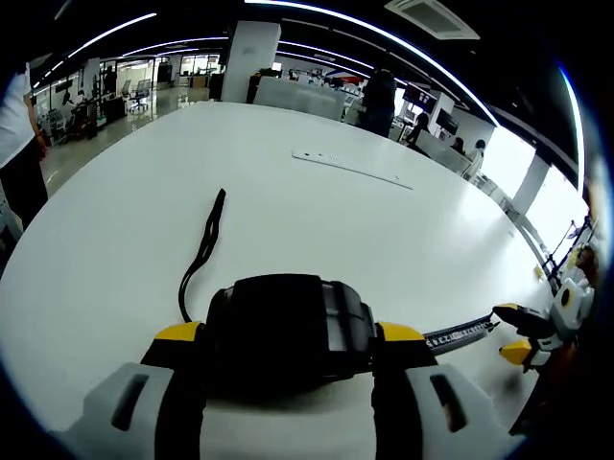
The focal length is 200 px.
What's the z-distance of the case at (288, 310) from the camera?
It's about 6.7cm away.
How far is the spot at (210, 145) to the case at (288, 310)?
Close to 38.1cm.
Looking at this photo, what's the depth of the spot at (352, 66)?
Roughly 431.3cm.
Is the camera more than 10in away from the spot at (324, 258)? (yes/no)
No
